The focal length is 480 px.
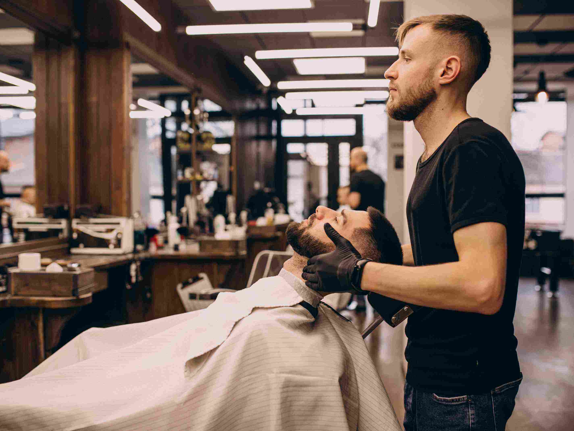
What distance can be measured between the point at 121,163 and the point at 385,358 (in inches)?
105

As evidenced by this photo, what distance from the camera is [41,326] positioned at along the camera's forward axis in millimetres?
2397

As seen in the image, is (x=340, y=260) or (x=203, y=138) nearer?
(x=340, y=260)

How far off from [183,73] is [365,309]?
134 inches

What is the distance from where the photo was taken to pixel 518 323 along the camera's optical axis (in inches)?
196

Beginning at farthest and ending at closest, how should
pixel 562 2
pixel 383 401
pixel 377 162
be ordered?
pixel 377 162 → pixel 562 2 → pixel 383 401

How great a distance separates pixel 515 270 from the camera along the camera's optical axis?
1026 mm

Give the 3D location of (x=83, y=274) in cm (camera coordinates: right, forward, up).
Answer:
(-103, 246, -30)

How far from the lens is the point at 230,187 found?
7.73 metres

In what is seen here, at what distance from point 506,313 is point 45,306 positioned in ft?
6.92

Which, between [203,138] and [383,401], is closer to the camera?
[383,401]

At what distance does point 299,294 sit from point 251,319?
19 centimetres

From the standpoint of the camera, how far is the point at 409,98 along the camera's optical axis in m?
1.12

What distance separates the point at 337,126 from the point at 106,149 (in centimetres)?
607

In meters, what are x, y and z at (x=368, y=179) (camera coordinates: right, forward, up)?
(0.82, 4.85, 0.36)

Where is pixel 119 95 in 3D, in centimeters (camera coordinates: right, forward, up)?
(-140, 406, 100)

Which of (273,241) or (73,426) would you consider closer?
(73,426)

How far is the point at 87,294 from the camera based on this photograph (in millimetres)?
2490

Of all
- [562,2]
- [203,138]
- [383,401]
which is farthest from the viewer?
[203,138]

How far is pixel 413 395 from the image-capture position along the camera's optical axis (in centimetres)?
115

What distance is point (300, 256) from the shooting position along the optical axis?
1.53 meters

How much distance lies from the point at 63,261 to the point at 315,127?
24.0ft

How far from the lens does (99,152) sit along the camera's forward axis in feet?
13.4
